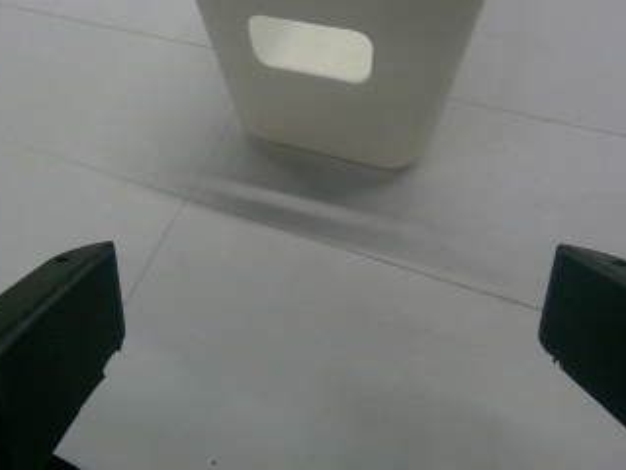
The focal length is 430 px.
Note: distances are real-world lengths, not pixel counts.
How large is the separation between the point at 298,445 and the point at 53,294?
108 millimetres

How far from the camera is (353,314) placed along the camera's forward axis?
0.165m

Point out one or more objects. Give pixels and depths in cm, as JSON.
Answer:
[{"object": "bin", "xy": [337, 108], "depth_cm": 15.8}]

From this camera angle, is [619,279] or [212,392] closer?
[619,279]

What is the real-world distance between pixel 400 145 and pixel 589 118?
100 mm

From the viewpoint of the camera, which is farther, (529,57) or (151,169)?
(529,57)

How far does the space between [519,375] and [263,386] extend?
9.1 centimetres

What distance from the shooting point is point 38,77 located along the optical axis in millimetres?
232

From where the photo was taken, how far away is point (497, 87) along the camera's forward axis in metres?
0.212

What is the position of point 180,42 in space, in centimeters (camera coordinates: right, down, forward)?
(-7.6, -11.0, 23.8)

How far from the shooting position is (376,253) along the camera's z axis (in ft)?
0.576

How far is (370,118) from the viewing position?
0.518 ft

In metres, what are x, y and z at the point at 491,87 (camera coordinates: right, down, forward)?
(0.087, -0.072, 0.212)

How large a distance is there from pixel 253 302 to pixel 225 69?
3.57 inches

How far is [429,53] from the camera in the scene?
0.126 metres

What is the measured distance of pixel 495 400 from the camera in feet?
0.491

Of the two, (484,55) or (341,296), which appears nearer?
(341,296)

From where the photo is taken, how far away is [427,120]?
157 mm
